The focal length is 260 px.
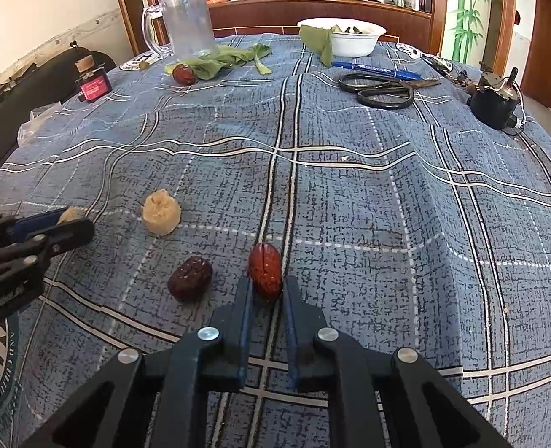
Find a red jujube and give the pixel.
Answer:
[265, 271]

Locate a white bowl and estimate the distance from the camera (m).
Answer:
(353, 37), 0.303 m

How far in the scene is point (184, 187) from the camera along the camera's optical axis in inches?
7.07

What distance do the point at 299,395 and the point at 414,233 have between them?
0.355ft

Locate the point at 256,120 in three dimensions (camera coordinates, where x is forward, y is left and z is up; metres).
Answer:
(0.226, 0.017, 0.096)

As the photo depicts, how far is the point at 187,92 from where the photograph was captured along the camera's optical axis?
0.950ft

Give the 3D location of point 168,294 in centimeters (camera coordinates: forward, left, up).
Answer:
(13.0, 5.8, -3.9)

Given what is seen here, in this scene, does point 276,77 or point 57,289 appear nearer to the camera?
point 57,289

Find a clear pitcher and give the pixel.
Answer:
[186,22]

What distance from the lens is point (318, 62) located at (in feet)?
1.07

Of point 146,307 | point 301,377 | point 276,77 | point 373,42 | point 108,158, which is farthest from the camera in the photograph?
point 373,42

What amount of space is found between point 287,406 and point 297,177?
13.8 cm

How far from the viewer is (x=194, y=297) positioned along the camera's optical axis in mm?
124

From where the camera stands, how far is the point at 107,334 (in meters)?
0.11

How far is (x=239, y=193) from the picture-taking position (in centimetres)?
17.3

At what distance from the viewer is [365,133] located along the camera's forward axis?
0.673 feet

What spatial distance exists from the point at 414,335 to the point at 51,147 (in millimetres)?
466

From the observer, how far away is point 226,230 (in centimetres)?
15.3

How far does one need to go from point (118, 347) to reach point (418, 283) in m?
0.16
